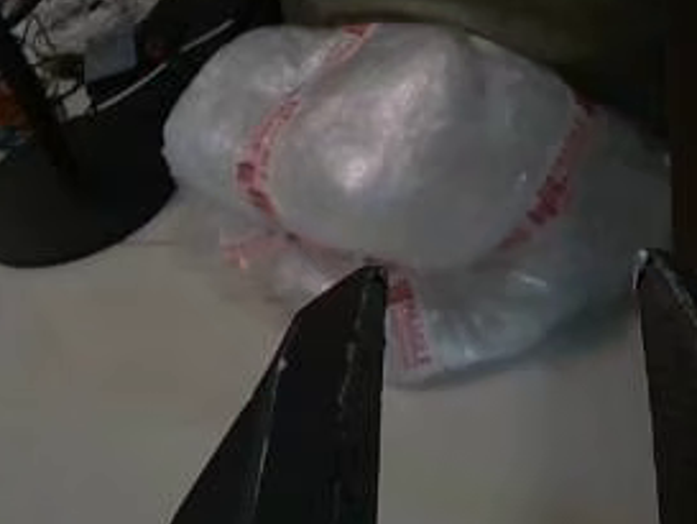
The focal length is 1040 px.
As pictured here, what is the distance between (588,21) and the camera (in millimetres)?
1059

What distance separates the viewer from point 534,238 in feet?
3.39

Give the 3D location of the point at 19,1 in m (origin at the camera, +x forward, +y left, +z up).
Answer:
(1.220, 0.381, 0.303)

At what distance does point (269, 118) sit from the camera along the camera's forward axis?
1065mm

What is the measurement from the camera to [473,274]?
1.04 m

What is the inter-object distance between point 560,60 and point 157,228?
581mm

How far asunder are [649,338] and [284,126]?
943 mm

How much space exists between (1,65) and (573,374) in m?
0.78

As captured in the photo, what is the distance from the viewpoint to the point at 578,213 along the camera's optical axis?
1.05 m

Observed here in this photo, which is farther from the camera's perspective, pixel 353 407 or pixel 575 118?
pixel 575 118

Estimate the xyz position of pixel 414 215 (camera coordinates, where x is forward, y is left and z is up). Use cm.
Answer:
(96.3, -6.2, 4.3)

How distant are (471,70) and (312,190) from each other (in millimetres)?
188

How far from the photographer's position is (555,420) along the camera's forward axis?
1012mm

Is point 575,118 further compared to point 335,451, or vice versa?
point 575,118

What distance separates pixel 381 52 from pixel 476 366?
334 mm

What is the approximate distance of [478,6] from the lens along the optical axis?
1060 mm

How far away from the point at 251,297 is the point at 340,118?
32.6 centimetres

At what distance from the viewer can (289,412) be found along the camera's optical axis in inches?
3.38

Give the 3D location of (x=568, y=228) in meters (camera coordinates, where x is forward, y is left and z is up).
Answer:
(1.042, -0.222, 0.034)

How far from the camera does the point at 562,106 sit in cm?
103.7
